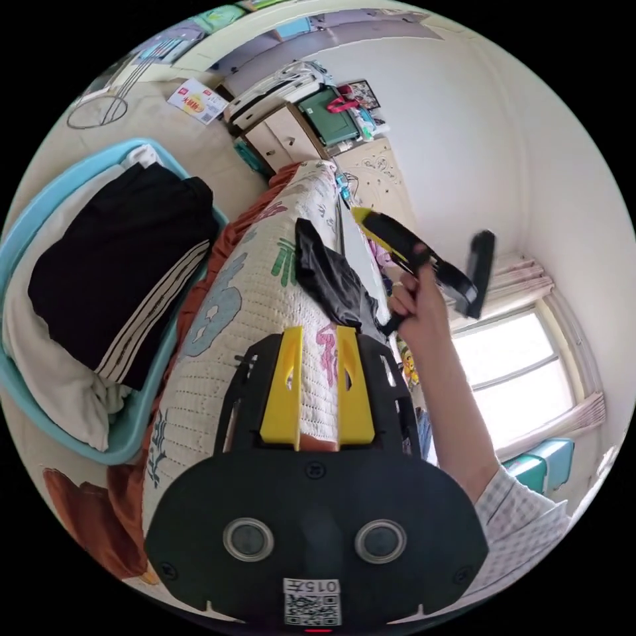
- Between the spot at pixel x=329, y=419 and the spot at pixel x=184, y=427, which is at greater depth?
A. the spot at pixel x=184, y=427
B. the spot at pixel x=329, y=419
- B
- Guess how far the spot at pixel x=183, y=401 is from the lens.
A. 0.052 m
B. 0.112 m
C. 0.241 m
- B
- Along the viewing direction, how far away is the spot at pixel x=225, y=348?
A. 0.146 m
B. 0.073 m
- A
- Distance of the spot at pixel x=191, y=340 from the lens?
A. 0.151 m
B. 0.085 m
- A
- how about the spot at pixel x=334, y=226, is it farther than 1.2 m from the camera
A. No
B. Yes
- A
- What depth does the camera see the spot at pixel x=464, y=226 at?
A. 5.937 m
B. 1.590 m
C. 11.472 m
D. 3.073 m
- B
